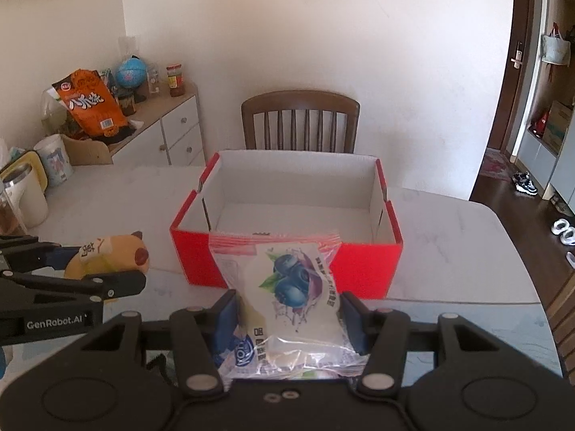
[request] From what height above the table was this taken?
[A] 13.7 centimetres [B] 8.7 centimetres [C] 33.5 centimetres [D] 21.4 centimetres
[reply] C
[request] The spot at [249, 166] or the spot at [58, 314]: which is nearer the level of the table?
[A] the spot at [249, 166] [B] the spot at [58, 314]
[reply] A
